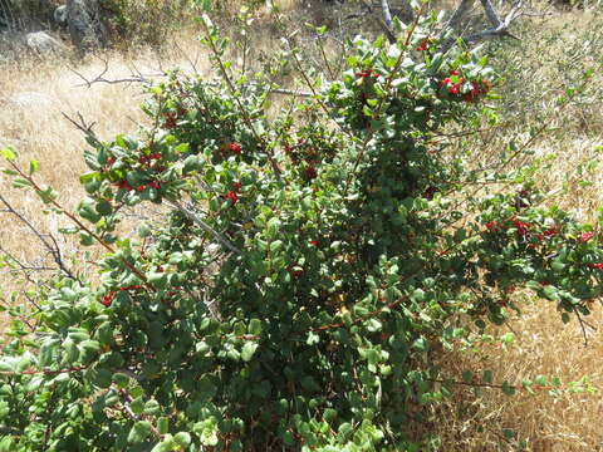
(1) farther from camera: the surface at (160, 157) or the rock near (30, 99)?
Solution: The rock near (30, 99)
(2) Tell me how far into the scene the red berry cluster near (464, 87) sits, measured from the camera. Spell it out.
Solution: Eighty-four centimetres
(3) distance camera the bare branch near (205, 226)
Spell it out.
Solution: Seventy-six centimetres
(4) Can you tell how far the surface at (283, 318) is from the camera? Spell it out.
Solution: Ninety-four centimetres
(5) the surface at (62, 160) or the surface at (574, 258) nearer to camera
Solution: The surface at (574, 258)
